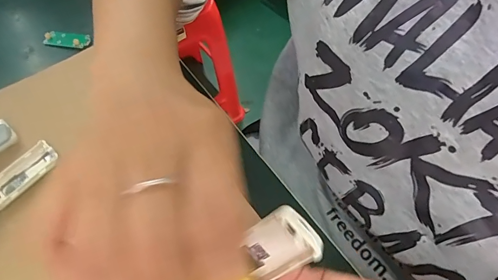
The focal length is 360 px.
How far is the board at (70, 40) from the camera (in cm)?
39.0
